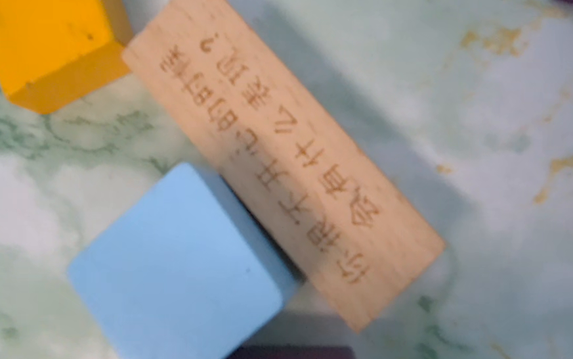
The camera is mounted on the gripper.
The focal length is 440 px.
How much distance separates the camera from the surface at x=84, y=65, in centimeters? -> It's roughly 10.1 cm from the lens.
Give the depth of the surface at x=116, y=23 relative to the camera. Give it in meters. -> Depth: 0.104 m.
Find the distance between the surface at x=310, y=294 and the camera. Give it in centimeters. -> Around 10.4 cm.
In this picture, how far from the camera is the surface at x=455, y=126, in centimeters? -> 10.5 cm from the camera.
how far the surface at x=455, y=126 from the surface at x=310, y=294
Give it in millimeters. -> approx 49 mm
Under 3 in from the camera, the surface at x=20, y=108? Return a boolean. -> False
